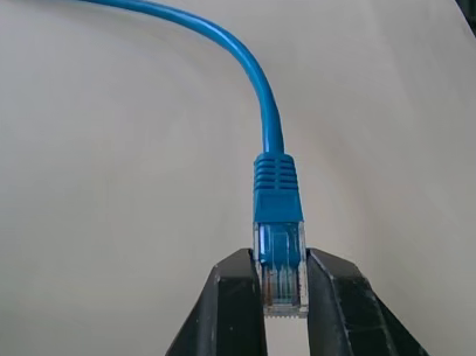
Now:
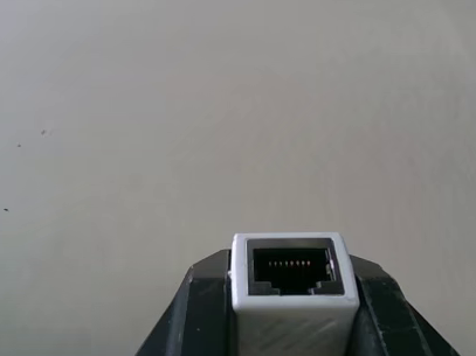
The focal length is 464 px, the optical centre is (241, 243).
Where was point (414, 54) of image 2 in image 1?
out of view
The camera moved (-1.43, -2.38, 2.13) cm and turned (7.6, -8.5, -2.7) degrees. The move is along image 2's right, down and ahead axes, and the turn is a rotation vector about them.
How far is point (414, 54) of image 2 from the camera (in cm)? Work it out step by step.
Same point in image 1: out of view, so can't triangulate
Estimated depth ≈ 20.6 cm
